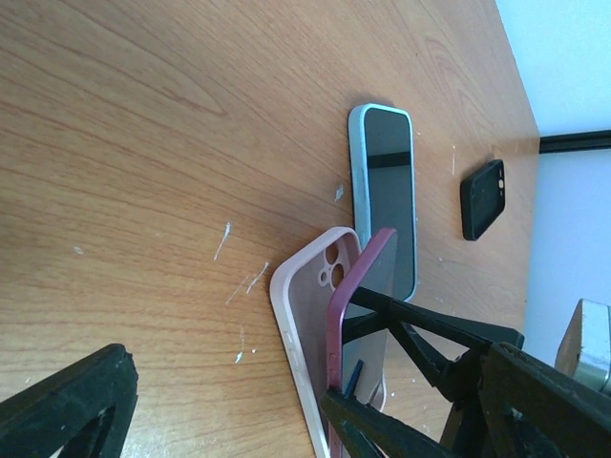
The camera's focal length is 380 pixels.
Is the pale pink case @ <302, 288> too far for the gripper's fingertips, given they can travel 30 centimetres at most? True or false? False.
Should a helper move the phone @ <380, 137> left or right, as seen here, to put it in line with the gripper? Left.
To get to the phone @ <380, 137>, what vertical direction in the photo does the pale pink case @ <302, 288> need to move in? Up.
